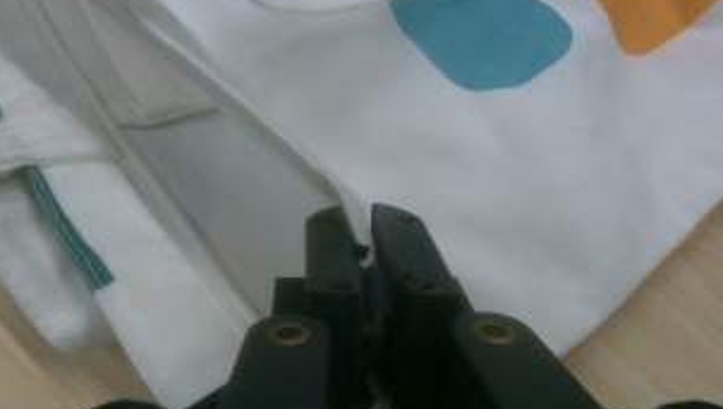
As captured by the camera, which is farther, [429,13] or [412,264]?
[429,13]

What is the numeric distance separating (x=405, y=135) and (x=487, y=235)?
0.151ft

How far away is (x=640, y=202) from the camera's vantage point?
0.661 ft

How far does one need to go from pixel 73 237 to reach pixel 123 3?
0.076 m

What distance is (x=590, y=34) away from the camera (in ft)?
0.771

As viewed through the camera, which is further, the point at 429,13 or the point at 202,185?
the point at 429,13

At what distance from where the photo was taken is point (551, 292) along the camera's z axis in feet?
0.581

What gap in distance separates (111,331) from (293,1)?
0.137 meters

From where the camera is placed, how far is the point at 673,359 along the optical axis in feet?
0.597

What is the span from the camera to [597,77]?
0.739 feet

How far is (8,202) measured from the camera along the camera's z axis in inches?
5.84

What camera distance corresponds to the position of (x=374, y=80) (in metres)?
0.200

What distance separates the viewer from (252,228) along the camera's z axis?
14.7 cm

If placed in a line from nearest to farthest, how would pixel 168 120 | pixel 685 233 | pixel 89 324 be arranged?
pixel 89 324 → pixel 168 120 → pixel 685 233

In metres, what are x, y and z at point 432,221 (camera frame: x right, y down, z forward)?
(0.023, 0.006, 0.179)

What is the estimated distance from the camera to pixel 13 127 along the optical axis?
15.5 cm

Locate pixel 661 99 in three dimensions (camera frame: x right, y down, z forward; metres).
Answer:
(0.125, -0.044, 0.232)

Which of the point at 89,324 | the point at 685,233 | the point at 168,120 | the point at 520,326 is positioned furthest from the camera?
the point at 685,233

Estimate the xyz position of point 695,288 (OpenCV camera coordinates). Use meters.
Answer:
(0.118, 0.030, 0.197)

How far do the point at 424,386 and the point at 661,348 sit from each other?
14.0 centimetres

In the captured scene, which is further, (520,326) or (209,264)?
(209,264)

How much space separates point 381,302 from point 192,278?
0.252ft

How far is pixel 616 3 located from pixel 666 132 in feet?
0.217
